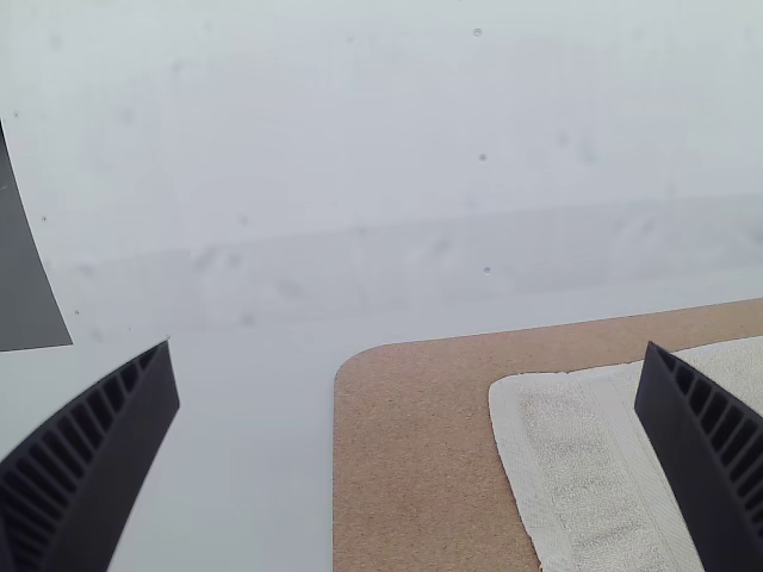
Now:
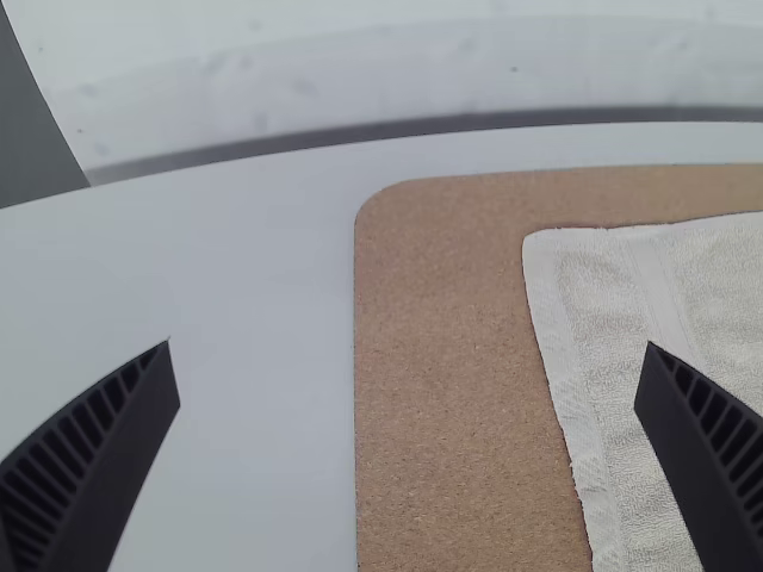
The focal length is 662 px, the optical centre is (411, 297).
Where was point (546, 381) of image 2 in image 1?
[514, 501]
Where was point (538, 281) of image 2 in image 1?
[503, 420]
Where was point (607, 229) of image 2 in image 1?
[567, 372]
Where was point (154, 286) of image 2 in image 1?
hidden
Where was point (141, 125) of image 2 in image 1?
[136, 315]
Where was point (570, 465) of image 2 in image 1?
[540, 566]
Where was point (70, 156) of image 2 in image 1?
[68, 338]
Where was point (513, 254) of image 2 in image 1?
[480, 400]
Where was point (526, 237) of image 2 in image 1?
[492, 385]
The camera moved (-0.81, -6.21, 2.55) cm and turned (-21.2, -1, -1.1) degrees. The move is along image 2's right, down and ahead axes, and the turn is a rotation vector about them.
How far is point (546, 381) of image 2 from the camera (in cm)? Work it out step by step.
Same point in image 1: (514, 501)
Lens distortion: too large to triangulate
Estimated depth ≈ 33.2 cm
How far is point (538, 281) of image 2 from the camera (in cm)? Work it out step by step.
Same point in image 1: (503, 420)
Lens distortion: small
With the camera's turn undone = (503, 420) rotated by (21.2, 1, 1.1) degrees = (515, 174)
Shift in y = 174 − 281 = -107 px
Pixels from centre = 174 − 297 = -123 px
Depth = (focal length × move down − pixels from centre × move ahead) / shift = (662 × (-6.21) − (-123) × 2.55) / (-107) = (-4111.02 − (-313.65)) / (-107) = -3797.37 / (-107) = 35.5 cm
